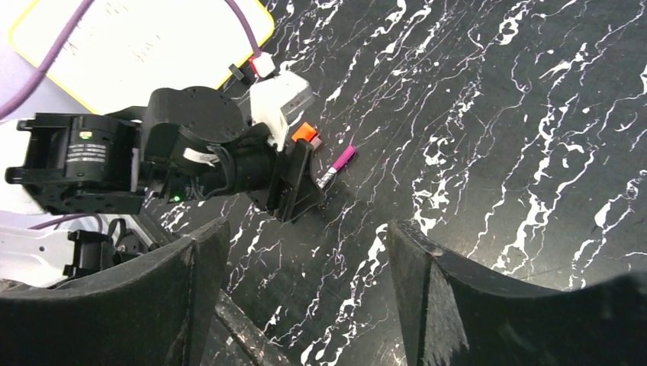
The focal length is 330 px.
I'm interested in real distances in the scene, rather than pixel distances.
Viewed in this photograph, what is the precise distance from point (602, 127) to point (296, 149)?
1.100 feet

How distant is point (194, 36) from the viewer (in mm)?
568

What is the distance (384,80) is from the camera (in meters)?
0.492

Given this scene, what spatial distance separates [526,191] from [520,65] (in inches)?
6.66

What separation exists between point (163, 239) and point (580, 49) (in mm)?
664

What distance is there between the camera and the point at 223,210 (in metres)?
0.539

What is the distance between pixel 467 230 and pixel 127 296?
1.228ft

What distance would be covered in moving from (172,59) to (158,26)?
0.054 meters

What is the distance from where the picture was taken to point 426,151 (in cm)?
43.1

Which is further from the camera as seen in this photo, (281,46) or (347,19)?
(281,46)

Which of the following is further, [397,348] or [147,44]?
[147,44]

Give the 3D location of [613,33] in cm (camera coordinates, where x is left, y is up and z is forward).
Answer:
(-34.0, 18.0, 38.5)

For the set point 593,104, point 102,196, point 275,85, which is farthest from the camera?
point 593,104

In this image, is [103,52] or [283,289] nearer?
[283,289]

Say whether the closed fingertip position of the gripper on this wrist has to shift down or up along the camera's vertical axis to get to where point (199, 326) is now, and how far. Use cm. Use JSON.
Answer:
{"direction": "down", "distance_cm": 3.0}

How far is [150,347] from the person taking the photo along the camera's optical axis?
80mm

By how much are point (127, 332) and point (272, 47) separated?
2.040 feet

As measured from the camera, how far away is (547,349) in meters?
0.049

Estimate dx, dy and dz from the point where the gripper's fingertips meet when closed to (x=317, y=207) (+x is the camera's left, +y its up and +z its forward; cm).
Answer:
(0.2, -1.3, 32.1)

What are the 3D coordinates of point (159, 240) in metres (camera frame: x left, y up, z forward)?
(0.286, -0.094, 0.570)

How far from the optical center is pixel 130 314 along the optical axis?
0.071 meters

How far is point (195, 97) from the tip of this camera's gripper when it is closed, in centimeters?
17.0

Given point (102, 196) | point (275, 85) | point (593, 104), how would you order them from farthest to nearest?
point (593, 104)
point (275, 85)
point (102, 196)

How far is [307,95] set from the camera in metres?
0.340

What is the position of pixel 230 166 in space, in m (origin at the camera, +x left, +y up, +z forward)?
(0.086, 0.018, 0.303)

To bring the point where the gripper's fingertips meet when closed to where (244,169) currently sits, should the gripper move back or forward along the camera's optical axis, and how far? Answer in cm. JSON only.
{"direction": "forward", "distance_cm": 18.0}

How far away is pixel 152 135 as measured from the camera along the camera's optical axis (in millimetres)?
246
